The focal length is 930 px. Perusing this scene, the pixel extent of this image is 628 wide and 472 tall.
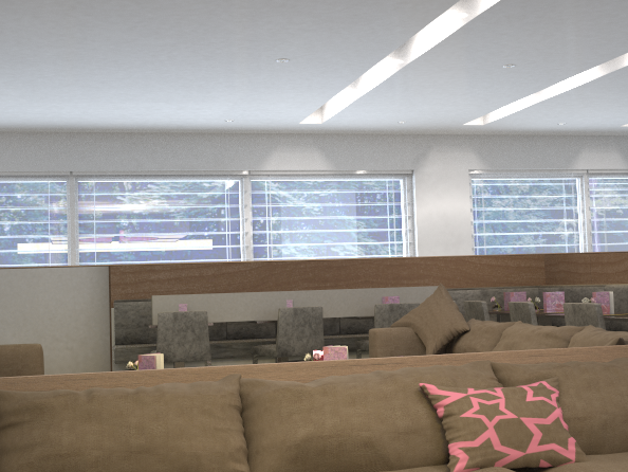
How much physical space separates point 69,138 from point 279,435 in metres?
7.09

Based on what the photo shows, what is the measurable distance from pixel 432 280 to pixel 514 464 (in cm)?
69

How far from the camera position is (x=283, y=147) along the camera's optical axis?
9640mm

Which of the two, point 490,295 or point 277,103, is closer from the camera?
point 490,295

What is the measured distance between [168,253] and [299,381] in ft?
21.9

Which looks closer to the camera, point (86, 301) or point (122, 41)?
point (86, 301)

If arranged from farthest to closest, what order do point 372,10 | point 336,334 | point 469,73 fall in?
point 469,73 → point 372,10 → point 336,334

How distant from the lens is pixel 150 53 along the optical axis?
6195mm

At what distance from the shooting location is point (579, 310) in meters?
3.20

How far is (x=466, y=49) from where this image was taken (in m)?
6.40

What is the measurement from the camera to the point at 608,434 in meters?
2.79

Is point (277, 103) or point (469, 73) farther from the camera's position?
point (277, 103)

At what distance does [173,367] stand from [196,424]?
35 centimetres

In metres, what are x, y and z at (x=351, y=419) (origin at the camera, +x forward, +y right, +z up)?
(2.60, 0.10, -0.51)

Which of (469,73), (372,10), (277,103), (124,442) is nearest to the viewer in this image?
(124,442)

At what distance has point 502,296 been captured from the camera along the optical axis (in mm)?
3134

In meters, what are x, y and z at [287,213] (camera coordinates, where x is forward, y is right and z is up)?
(9.78, -0.28, 0.24)

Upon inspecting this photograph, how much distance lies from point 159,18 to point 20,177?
13.8 ft

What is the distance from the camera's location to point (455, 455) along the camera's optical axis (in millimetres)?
2569

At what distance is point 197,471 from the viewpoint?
98.2 inches

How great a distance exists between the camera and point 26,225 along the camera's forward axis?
913 centimetres

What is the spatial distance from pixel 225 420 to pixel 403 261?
83cm

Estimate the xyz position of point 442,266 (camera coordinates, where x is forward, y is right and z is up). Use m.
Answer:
(3.09, 0.42, -0.10)
